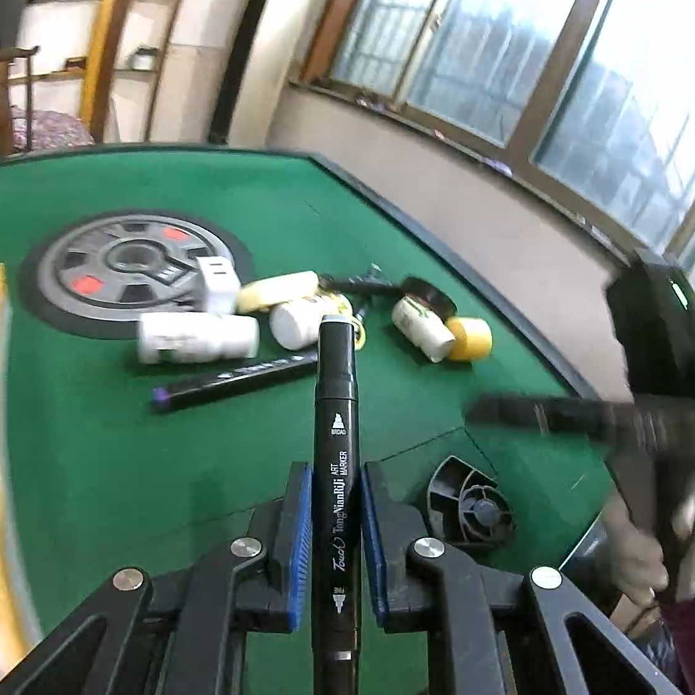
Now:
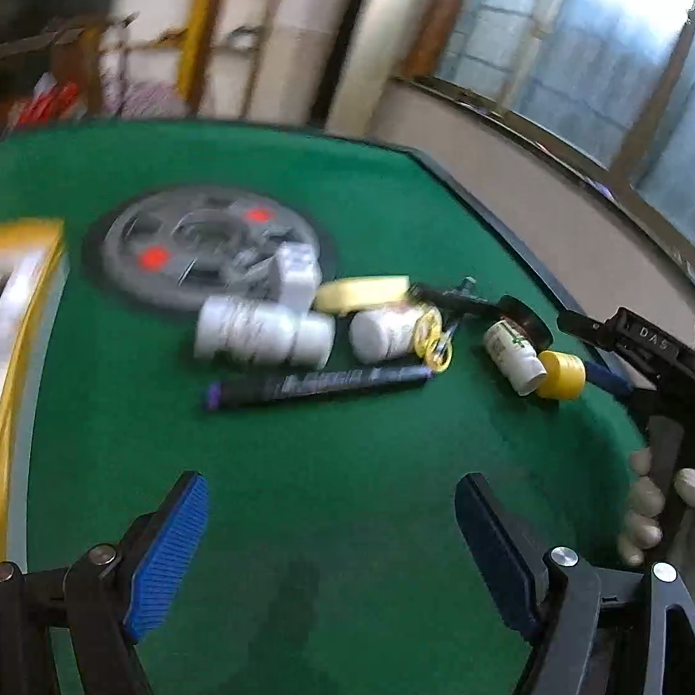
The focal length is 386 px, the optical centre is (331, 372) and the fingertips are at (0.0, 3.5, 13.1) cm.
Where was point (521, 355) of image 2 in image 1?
[428, 326]
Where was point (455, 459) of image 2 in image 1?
[381, 424]
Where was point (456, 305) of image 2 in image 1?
[363, 290]
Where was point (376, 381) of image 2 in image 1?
[300, 365]
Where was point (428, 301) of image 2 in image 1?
[337, 290]
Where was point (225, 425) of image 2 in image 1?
[175, 420]
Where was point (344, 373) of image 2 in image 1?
[272, 362]
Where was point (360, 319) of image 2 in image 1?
[278, 313]
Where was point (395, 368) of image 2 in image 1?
[316, 352]
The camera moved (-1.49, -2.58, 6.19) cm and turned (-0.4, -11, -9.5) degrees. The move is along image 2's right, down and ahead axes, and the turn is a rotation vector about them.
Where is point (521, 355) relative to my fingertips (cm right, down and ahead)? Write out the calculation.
Match in image 1: (428, 326)
Lens distortion: too large to triangulate
Depth by eye ≈ 27.1 cm
Right of the camera ≈ 14.5 cm
Down from the camera ≈ -1.3 cm
Offset = (right, down, depth) - fingertips = (14.5, -1.3, 27.1) - (0.0, 3.5, 13.1) = (14.5, -4.8, 14.0) cm
Between the fingers? no
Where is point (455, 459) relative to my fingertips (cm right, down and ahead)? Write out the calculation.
Match in image 1: (381, 424)
Lens distortion: too large to triangulate
Depth by eye ≈ 22.9 cm
Right of the camera ≈ 7.7 cm
Down from the camera ≈ 5.5 cm
Offset = (right, down, depth) - fingertips = (7.7, 5.5, 22.9) - (0.0, 3.5, 13.1) = (7.7, 2.0, 9.8) cm
Between the fingers? no
